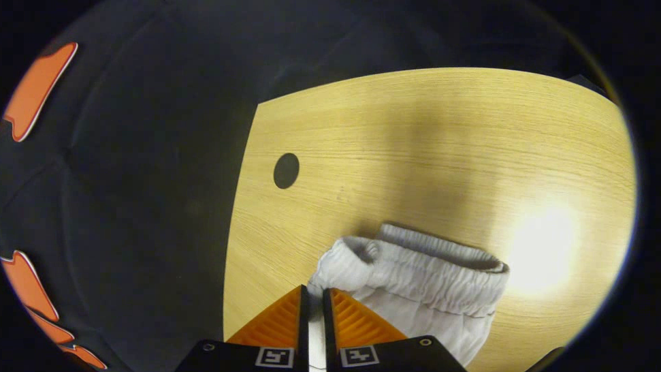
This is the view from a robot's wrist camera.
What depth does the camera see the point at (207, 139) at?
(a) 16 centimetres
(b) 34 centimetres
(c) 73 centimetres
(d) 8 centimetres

b

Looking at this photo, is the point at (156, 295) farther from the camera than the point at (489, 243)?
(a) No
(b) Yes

b

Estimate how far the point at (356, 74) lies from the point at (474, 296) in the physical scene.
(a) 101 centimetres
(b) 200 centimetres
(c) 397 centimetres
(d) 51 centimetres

d

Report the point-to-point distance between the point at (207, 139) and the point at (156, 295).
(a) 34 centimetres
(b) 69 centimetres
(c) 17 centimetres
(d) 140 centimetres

a

